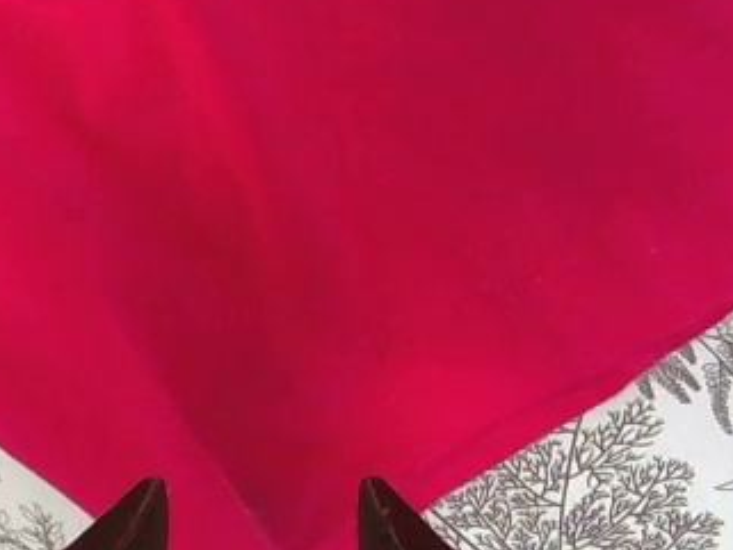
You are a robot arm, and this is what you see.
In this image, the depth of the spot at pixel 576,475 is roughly 0.198 m.
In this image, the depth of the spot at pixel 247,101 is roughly 0.162 m.
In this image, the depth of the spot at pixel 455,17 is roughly 0.153 m.
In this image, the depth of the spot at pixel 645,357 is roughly 0.175 m.
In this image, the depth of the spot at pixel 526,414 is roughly 0.182 m.
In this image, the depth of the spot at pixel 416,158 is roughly 0.164 m.
